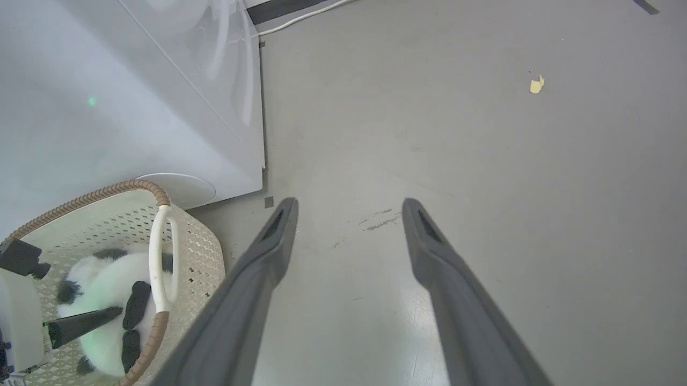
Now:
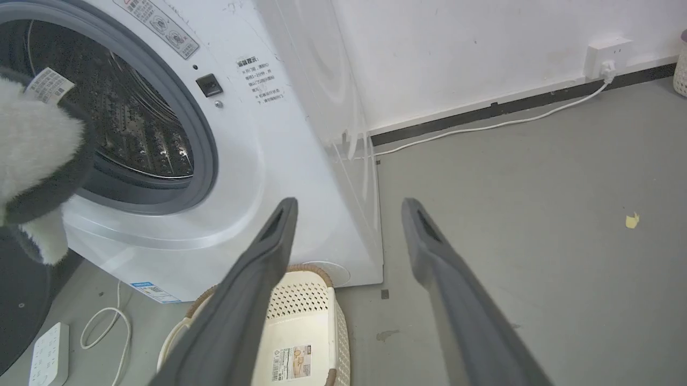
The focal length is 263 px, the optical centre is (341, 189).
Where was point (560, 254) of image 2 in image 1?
[461, 131]
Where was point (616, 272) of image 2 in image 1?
[516, 143]
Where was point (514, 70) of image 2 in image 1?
out of view
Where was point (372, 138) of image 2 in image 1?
[250, 11]
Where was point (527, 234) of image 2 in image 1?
[428, 112]
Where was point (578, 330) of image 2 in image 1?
[474, 209]
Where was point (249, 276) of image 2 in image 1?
on the gripper
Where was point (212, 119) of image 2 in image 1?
out of view
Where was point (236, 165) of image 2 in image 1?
out of view
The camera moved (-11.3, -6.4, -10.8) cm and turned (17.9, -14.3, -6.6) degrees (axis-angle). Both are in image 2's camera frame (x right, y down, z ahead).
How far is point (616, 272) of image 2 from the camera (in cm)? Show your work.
Same point in image 1: (516, 143)
Lens distortion: too large to triangulate
Depth: about 43.9 cm
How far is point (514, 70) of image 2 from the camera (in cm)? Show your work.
Same point in image 1: out of view, so can't triangulate
Depth: about 73.3 cm
